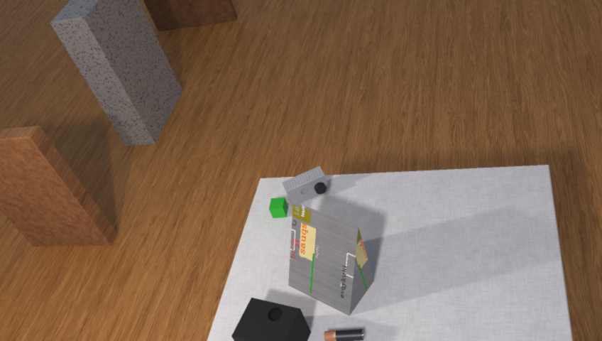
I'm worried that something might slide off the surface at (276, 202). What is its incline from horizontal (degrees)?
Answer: 0
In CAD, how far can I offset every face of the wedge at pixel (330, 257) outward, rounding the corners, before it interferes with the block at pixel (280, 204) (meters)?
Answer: 0.122
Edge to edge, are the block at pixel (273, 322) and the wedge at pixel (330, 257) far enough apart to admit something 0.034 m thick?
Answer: Yes
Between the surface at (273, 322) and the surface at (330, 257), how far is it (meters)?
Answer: 0.148
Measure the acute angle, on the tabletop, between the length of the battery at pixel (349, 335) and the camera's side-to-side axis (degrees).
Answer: 5
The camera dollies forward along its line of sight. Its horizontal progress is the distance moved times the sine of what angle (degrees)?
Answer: 48
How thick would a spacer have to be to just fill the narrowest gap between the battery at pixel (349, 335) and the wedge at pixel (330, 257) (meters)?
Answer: 0.035
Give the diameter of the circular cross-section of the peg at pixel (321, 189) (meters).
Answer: 0.024
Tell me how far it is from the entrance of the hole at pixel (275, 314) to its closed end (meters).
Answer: 0.011
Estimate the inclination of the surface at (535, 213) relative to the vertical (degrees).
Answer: 90
